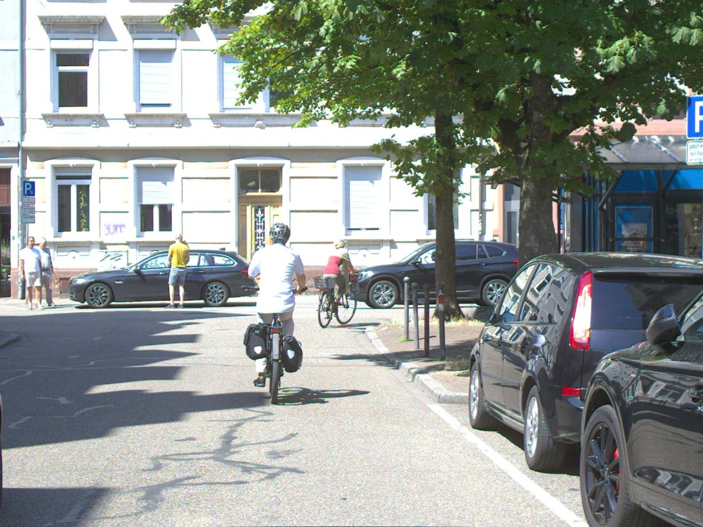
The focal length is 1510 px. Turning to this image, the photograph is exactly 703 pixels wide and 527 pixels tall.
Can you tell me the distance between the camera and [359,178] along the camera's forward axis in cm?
4380

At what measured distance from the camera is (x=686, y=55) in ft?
51.6

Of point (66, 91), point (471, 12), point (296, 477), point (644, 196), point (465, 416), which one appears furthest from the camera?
point (66, 91)

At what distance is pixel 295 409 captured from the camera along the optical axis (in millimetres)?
14908

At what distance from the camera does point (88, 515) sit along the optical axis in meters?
8.67

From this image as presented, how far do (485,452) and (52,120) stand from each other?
33.1 metres

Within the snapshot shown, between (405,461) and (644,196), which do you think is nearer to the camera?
(405,461)

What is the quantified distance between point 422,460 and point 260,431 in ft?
7.06

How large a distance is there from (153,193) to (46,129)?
3535 mm

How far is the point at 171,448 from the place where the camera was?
12.1 m

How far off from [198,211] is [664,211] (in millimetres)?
20978

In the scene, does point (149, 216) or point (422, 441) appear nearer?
point (422, 441)

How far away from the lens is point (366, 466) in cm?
1100

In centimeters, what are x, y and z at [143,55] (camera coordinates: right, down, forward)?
(-598, -595, 4327)

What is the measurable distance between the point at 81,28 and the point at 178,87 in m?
3.24

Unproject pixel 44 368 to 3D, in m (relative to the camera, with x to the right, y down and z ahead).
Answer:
(-4.16, 1.41, 20.34)

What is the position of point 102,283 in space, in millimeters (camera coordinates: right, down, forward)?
(-6377, 511, 38513)

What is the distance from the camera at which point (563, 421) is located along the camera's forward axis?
1033 cm

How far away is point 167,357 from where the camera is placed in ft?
71.7

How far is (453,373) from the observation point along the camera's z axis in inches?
704

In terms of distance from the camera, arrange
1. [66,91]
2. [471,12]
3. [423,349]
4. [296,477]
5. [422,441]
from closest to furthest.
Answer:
1. [296,477]
2. [422,441]
3. [471,12]
4. [423,349]
5. [66,91]

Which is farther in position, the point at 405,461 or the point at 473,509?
the point at 405,461

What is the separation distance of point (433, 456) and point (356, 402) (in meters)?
4.15
